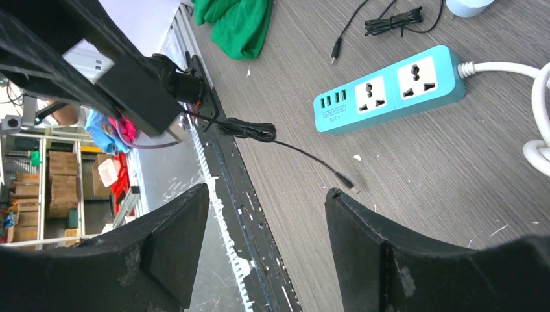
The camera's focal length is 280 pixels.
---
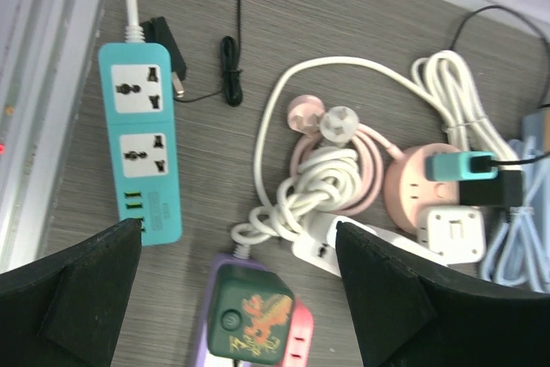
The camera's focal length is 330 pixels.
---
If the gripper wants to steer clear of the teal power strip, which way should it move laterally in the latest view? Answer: right
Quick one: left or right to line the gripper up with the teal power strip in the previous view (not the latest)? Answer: right
